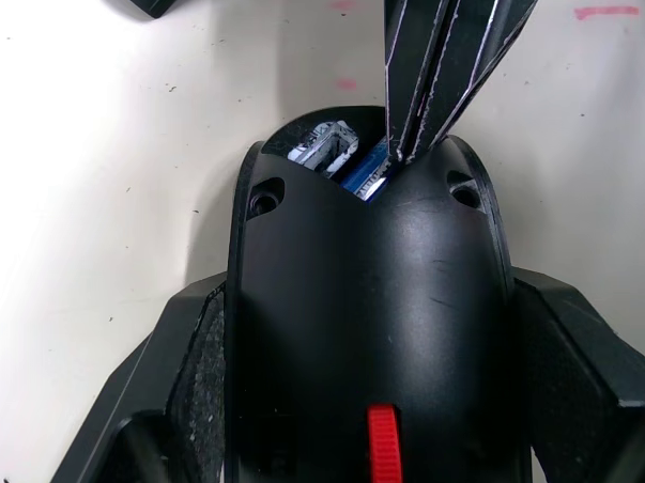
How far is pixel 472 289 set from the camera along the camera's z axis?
80mm

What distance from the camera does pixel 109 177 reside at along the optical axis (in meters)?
0.117

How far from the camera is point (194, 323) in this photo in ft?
0.224

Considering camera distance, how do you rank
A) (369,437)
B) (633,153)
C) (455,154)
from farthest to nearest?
(633,153) → (455,154) → (369,437)

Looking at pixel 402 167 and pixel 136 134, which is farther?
pixel 136 134

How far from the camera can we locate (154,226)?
11.1 centimetres

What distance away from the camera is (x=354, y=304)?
77mm

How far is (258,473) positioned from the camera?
7.1 cm

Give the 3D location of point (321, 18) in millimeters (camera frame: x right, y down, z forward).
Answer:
(0, -73, 137)

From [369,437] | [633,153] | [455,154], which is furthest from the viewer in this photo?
[633,153]

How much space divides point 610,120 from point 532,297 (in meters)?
0.077

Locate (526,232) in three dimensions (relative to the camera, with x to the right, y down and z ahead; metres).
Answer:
(0.052, -0.002, 0.107)

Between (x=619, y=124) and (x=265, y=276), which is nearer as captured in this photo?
(x=265, y=276)

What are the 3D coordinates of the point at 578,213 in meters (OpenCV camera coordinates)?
(0.067, -0.007, 0.109)

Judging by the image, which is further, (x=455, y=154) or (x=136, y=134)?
(x=136, y=134)

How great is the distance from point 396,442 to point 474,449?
0.016 metres

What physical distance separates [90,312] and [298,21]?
0.354 feet

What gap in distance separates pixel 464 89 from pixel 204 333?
0.069m

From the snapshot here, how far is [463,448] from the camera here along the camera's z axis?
71 mm

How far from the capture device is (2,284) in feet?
0.347

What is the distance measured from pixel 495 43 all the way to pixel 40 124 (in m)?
0.127

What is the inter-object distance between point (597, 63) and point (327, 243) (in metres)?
0.110

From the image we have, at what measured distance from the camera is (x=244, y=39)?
135 millimetres
